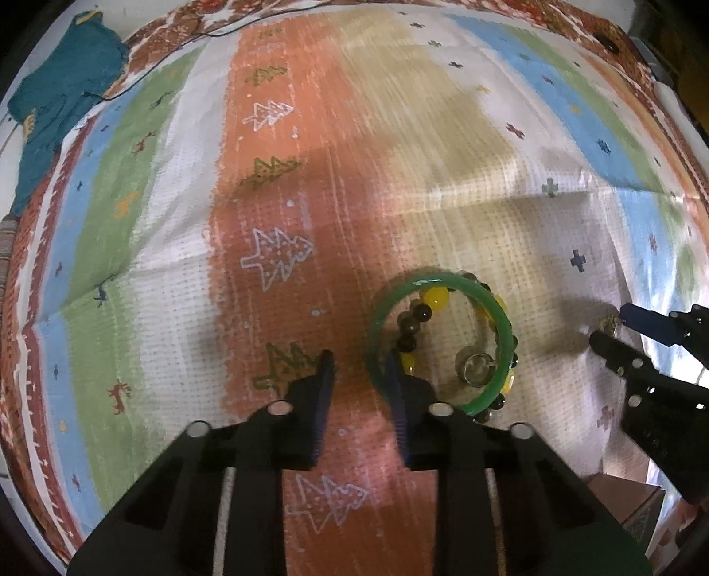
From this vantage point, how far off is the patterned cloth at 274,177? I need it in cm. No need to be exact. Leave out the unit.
16
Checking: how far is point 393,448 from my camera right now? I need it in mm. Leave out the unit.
120
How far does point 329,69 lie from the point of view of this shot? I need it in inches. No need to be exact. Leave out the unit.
8
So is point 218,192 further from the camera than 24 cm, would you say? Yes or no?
no
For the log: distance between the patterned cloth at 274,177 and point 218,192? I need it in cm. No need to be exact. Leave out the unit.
4
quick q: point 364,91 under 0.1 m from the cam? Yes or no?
no
